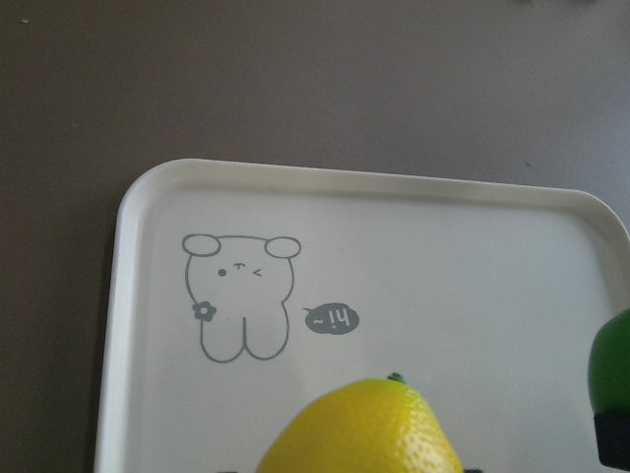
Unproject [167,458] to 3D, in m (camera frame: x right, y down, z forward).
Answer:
(-0.062, 0.092, 0.191)

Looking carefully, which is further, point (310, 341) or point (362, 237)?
point (362, 237)

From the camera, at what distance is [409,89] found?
0.31 m

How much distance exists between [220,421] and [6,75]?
0.20m

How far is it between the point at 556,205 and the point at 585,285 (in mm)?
55

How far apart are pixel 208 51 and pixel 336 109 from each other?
0.09 m

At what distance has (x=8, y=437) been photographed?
0.587 feet

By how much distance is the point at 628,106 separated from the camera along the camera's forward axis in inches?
14.66

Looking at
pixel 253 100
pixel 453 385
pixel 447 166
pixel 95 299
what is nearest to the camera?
pixel 95 299

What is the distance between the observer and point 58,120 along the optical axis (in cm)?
23.3

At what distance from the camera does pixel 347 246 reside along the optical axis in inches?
9.91

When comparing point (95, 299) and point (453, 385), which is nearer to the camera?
point (95, 299)

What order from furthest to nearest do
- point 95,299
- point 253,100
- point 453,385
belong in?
point 253,100
point 453,385
point 95,299

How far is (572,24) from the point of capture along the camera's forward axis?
15.50 inches

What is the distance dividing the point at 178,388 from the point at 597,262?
267mm

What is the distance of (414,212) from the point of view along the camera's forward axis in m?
0.27

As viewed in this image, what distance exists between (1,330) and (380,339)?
0.17 metres

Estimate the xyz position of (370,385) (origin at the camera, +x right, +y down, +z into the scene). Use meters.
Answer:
(0.019, 0.051, 0.160)

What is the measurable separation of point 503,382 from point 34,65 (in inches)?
11.88

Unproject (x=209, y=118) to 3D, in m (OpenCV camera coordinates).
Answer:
(-0.060, -0.068, 0.259)

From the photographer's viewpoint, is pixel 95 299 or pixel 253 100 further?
pixel 253 100

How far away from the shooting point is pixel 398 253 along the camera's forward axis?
25.9 centimetres

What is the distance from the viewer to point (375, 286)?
248 mm
